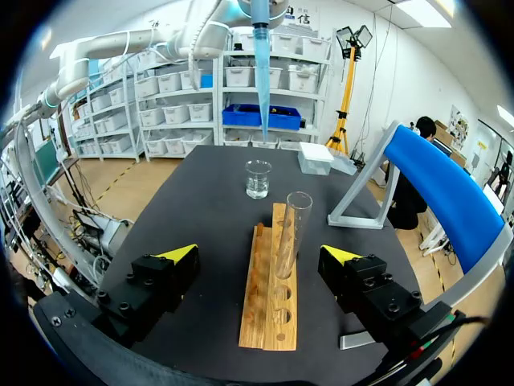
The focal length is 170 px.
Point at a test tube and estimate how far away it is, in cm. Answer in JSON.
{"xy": [291, 236], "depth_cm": 14.5}
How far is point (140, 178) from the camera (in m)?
1.781
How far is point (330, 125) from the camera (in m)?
2.154
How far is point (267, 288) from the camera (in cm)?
23.9
